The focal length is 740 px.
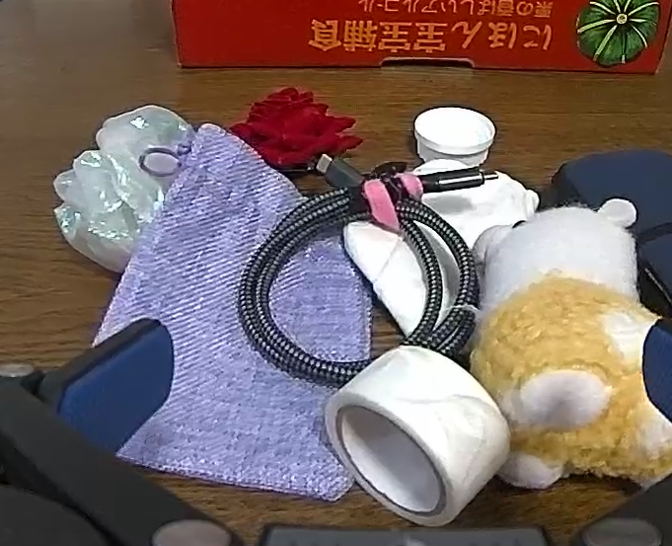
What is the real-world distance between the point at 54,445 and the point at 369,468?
0.485 ft

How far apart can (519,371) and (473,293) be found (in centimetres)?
7.0

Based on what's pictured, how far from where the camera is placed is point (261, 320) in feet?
0.875

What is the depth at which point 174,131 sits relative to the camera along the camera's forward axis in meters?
0.288

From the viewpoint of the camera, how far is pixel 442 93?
0.430 metres

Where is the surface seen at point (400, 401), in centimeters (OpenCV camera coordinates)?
(1.6, 3.4, 19.3)

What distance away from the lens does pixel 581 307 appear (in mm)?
208

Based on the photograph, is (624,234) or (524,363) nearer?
(524,363)

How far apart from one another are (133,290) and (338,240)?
9.0 cm

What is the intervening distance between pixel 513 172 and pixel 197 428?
211 millimetres

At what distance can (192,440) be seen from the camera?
236 mm

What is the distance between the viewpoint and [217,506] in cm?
22.0

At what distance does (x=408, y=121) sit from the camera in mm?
401

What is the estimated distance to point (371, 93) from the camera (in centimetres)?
43.0

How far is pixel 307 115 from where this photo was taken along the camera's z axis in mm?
342

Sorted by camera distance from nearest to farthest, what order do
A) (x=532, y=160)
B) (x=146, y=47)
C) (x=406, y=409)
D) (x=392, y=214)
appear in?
(x=406, y=409) → (x=392, y=214) → (x=532, y=160) → (x=146, y=47)

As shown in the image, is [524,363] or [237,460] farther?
[237,460]

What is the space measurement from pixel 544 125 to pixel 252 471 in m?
0.268

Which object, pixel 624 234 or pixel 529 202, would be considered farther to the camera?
pixel 529 202

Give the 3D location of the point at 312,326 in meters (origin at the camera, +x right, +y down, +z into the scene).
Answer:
(-0.009, 0.020, 0.279)

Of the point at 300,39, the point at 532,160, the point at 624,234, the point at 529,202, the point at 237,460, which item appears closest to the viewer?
the point at 237,460

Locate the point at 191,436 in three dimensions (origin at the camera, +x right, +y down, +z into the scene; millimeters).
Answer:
(-48, 55, 237)

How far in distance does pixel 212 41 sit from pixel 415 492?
32.5 cm
